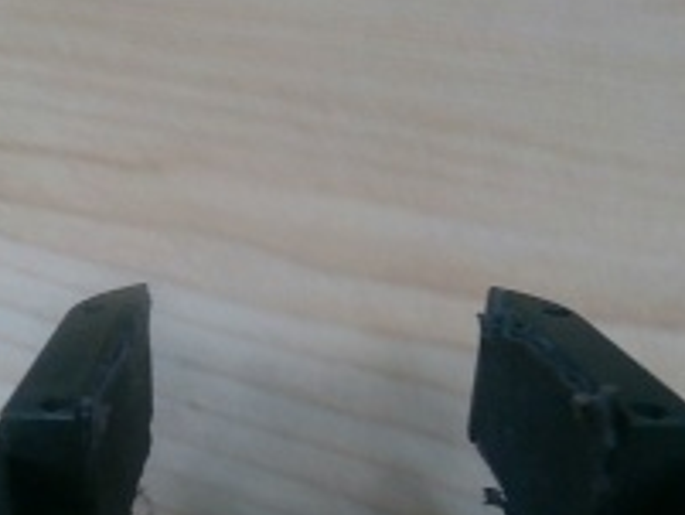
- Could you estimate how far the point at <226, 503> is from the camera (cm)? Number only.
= 11.4
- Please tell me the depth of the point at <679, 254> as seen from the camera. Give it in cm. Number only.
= 15.4
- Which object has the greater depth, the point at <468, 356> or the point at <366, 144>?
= point at <366, 144>
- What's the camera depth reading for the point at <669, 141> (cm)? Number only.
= 17.4
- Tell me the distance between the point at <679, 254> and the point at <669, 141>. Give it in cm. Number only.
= 3.2
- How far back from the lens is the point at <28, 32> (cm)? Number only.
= 18.5
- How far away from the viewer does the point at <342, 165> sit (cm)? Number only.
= 16.2
